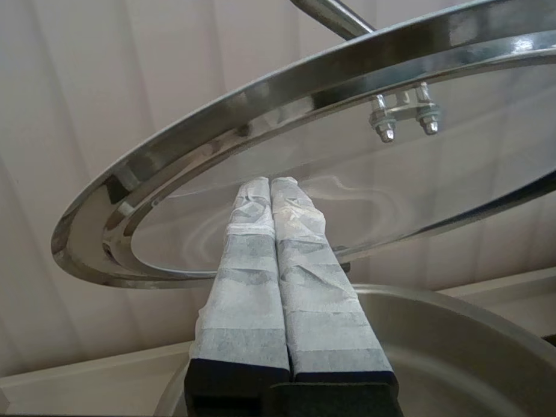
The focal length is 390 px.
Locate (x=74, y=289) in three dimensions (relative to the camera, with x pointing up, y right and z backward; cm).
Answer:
(-9.3, -23.4, -42.8)

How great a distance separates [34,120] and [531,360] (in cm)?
46.0

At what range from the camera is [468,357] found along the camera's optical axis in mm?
362

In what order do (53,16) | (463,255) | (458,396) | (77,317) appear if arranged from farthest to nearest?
(463,255) → (77,317) → (458,396) → (53,16)

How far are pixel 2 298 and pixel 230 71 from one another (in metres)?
0.355

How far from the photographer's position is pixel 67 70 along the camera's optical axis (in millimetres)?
325

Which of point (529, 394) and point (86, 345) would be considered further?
point (86, 345)

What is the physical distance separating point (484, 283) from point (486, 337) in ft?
0.699

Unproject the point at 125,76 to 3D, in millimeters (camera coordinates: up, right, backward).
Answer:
(118, -136, -339)

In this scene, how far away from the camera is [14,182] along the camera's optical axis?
35.7 cm

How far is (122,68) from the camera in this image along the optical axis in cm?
33.5

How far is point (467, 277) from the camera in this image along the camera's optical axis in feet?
1.812

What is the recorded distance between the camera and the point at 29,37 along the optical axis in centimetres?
30.9

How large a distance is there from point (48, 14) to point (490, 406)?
0.495 m

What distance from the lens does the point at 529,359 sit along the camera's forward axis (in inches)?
12.75

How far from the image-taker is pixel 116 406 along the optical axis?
1.377ft

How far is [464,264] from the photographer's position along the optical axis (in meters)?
0.541

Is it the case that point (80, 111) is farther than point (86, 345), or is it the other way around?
point (86, 345)

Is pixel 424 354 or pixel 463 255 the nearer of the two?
pixel 424 354

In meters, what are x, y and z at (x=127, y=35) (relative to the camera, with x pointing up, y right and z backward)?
(0.148, -0.129, -0.326)

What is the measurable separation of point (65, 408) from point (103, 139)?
12.28 inches

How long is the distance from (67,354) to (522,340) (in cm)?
48.1

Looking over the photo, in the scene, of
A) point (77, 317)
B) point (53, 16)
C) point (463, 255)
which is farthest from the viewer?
point (463, 255)
